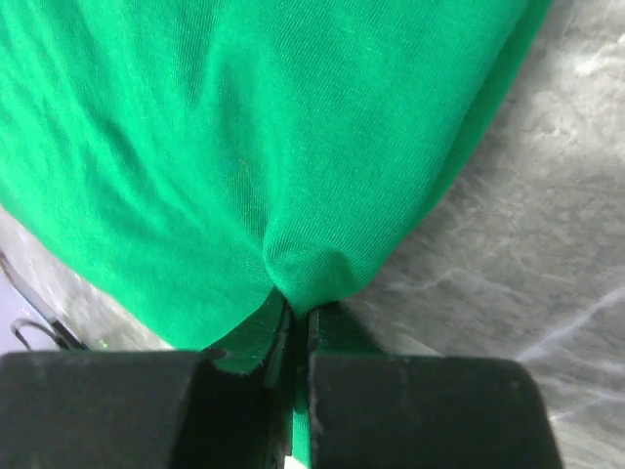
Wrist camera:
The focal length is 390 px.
Operator: Depth estimate for the spot at (x=605, y=400), please.
A) 49.4 cm
B) 10.3 cm
C) 108.1 cm
D) 22.6 cm
Robot: B)
Operator: Distance of the spot at (x=369, y=436) from the lens?
A) 2.9 cm
B) 5.9 cm
Robot: A)
Operator: What's the distance from my viewpoint to the spot at (x=376, y=237)?
A) 10.9 cm
B) 21.0 cm
C) 77.7 cm
D) 40.4 cm
Robot: A)
